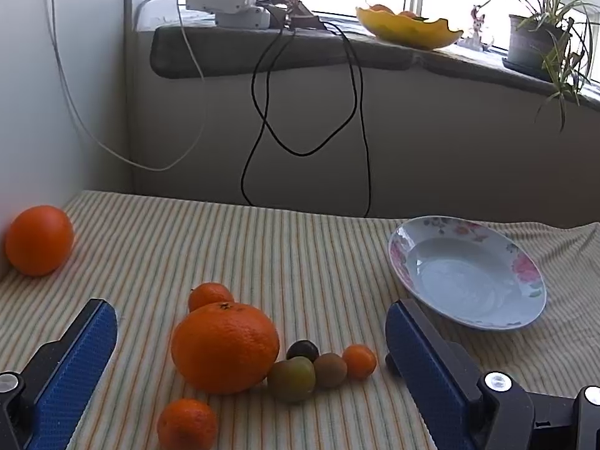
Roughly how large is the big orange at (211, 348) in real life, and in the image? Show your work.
Real size ≈ 7.2 cm
Opposite edges: (170, 348), (279, 348)
Size in the image = 279 - 170 = 109 px
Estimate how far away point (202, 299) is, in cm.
29.6
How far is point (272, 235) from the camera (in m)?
0.41
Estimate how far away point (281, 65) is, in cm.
56.9
